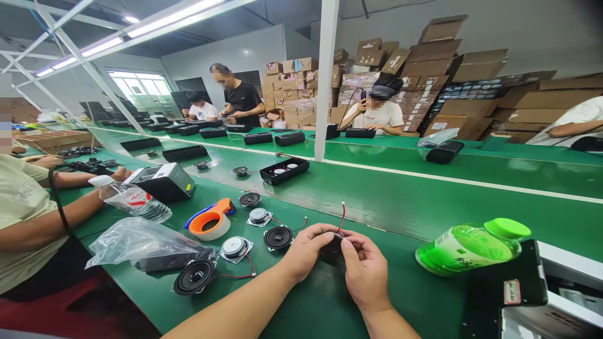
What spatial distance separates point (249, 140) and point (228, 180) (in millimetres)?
593

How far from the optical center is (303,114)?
11.078ft

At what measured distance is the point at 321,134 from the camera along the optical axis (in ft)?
2.39

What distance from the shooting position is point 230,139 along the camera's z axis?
1.56m

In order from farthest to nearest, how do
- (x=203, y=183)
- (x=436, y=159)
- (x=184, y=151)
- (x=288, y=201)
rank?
(x=184, y=151), (x=436, y=159), (x=203, y=183), (x=288, y=201)

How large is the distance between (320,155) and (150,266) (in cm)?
77.0

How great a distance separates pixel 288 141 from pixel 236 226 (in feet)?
2.76

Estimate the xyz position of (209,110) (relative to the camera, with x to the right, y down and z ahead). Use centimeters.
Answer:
(-137.4, -128.9, 231.2)

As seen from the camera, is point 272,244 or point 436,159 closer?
point 272,244

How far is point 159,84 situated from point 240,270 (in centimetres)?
920.3

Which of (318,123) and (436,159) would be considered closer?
(318,123)

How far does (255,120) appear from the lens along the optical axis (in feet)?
5.88

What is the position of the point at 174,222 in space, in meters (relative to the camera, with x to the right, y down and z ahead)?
(-0.390, 0.212, 0.466)

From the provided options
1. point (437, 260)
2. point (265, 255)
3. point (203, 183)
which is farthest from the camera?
point (203, 183)

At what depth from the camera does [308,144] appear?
4.079ft

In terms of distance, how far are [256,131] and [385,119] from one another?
1.25 meters

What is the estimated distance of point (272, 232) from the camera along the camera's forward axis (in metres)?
0.37

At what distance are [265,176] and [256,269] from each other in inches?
15.97

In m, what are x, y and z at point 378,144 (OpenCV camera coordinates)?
(0.703, -0.316, 1.242)

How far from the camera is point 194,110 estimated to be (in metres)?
2.38

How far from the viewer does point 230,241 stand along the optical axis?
35.2cm

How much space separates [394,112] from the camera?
122.3 cm

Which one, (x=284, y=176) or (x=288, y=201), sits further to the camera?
(x=284, y=176)
